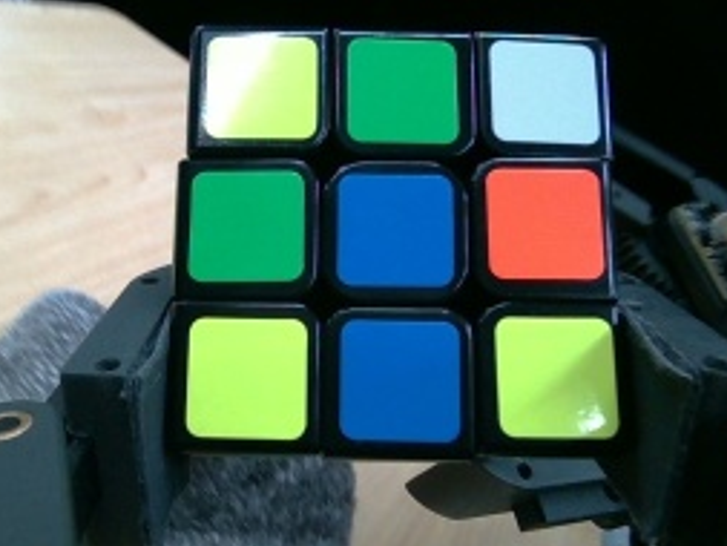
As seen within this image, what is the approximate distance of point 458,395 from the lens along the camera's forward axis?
0.077 meters

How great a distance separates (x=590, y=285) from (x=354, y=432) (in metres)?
0.034

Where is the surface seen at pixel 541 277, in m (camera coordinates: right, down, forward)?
(0.022, 0.001, 0.079)

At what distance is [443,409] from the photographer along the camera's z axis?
76 millimetres

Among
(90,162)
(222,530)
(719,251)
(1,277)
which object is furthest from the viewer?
(90,162)

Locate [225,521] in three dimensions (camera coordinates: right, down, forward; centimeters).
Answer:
(-4.7, 8.5, 20.7)

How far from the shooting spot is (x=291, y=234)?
0.080 m

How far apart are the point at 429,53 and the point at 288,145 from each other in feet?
0.071

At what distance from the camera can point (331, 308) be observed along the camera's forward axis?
0.272ft

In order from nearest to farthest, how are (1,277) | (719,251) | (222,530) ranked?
(719,251) → (222,530) → (1,277)

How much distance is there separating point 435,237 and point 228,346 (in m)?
0.030

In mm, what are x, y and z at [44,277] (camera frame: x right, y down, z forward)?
(-151, 2, 284)

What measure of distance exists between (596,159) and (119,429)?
0.220 feet

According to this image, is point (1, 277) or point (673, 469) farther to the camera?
point (1, 277)

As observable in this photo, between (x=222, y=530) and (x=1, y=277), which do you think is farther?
(x=1, y=277)

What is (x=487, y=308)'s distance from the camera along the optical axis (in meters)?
0.082

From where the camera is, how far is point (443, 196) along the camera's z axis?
8.1cm

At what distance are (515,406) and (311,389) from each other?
0.025 meters

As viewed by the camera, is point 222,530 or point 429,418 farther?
point 222,530

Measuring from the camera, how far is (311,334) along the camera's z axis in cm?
7.8

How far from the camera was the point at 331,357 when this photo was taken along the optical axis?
0.077 meters

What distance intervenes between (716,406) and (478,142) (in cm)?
4.1

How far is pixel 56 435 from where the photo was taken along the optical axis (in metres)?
0.064
